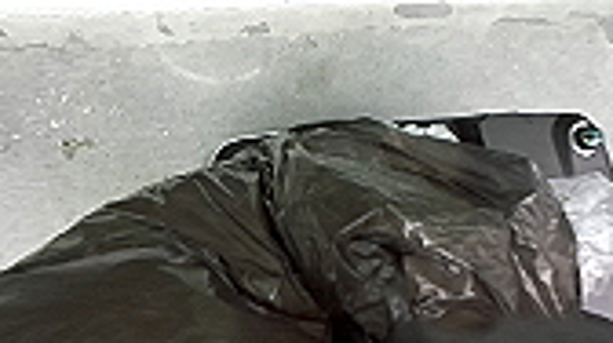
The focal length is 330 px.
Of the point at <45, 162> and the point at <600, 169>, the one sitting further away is the point at <45, 162>.
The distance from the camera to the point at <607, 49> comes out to 0.943 m.
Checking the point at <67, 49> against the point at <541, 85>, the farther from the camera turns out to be the point at <541, 85>.
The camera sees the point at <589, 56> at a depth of 0.931 m.
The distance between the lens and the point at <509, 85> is 0.877 m.
